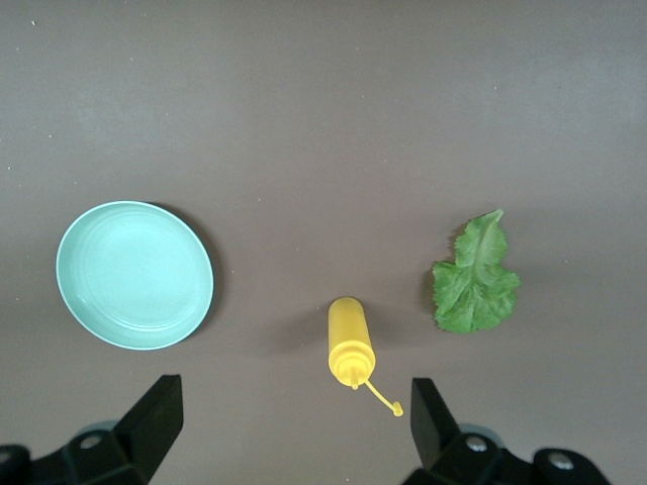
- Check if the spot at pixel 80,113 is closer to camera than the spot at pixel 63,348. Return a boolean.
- True
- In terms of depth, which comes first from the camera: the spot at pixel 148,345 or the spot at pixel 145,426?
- The spot at pixel 145,426.
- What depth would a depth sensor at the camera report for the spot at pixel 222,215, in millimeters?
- 501 millimeters.
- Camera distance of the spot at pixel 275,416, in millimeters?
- 568 millimeters.
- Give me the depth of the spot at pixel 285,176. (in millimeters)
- 490 millimeters.
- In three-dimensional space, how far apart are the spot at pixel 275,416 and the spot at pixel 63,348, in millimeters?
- 315 millimeters.
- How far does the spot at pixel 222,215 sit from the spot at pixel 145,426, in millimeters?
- 401 millimeters.
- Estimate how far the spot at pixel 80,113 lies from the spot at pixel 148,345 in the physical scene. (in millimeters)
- 304 millimeters.
